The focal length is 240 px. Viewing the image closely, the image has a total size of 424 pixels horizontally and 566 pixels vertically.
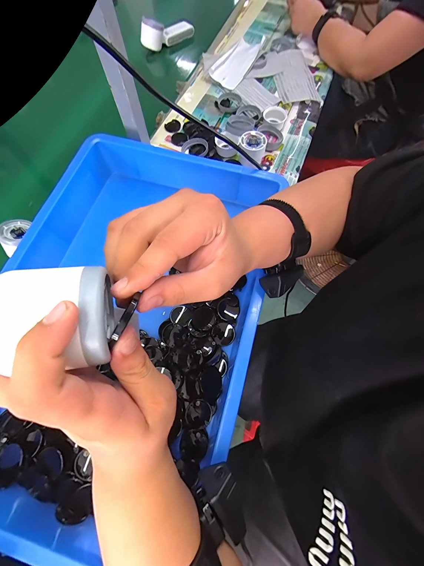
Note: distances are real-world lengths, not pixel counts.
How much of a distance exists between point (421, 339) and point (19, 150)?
2.792 feet

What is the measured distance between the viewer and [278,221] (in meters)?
0.27

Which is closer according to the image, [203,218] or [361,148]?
[203,218]

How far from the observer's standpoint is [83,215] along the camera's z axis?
460mm

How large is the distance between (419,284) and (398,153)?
206mm

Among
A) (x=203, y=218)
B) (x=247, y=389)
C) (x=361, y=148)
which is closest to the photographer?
(x=203, y=218)

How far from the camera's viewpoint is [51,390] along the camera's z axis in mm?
103

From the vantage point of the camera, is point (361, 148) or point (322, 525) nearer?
point (322, 525)

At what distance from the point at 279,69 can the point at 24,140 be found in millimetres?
688

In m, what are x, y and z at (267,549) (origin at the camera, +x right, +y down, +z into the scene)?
(0.091, 0.435, 0.389)

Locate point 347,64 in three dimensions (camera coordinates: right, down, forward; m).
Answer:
(0.402, -0.647, 0.704)

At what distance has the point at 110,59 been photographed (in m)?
0.36

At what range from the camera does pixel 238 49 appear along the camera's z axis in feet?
2.16

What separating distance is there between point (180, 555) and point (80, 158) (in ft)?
1.76

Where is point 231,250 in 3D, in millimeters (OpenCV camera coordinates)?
(16, -26, 191)

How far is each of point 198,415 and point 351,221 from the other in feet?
1.18

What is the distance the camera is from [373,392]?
0.22 meters

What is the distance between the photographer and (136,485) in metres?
0.17

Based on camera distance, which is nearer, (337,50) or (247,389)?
(247,389)

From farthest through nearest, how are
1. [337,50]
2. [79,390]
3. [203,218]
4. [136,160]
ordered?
1. [337,50]
2. [136,160]
3. [203,218]
4. [79,390]

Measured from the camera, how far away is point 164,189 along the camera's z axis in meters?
0.50

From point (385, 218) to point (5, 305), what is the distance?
1.119 feet

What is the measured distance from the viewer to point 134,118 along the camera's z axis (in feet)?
1.43
